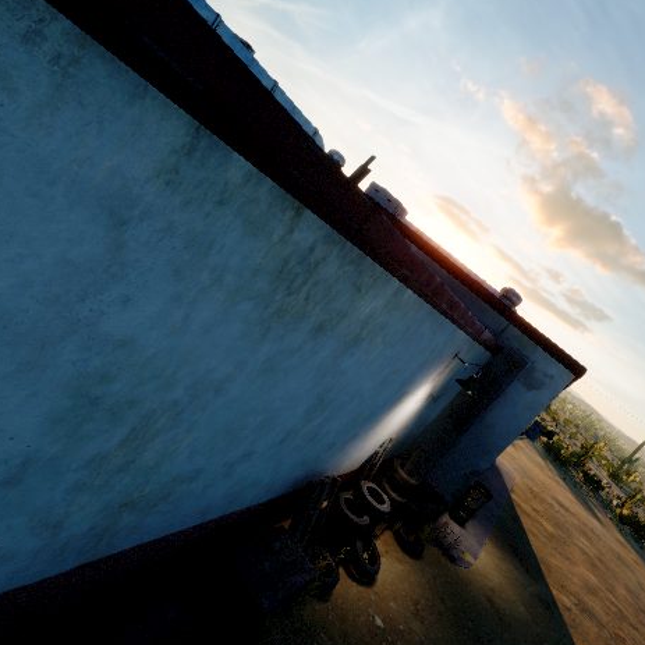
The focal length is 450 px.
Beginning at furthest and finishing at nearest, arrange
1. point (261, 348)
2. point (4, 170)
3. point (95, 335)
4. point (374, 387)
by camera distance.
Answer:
1. point (374, 387)
2. point (261, 348)
3. point (95, 335)
4. point (4, 170)

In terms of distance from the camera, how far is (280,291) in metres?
2.86

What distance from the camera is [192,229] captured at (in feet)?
6.93

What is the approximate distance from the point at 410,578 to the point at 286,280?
23.3 ft

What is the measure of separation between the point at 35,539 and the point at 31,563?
0.29 m

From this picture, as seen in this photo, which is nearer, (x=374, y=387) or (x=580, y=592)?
(x=374, y=387)

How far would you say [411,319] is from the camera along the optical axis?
4758 mm

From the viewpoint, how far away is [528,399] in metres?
9.34

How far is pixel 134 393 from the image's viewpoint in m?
2.60

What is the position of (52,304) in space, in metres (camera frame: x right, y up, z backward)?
(-1.07, 0.07, -1.92)

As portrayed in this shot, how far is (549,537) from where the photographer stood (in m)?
16.4

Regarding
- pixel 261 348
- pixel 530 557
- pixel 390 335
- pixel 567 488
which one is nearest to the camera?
pixel 261 348

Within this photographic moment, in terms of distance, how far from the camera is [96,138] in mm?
1617

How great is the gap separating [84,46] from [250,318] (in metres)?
1.63

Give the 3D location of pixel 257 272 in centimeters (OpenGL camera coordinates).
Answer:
(-36, 28, -259)

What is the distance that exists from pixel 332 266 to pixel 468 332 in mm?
4200

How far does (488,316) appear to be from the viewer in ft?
33.0

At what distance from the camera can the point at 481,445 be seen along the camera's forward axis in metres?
9.65

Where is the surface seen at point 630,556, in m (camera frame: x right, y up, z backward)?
(20.06, -15.26, -26.24)

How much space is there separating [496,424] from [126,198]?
9464 mm

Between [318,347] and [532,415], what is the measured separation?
7.44 meters

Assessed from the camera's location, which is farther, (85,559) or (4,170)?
(85,559)

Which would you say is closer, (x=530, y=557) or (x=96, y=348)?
(x=96, y=348)
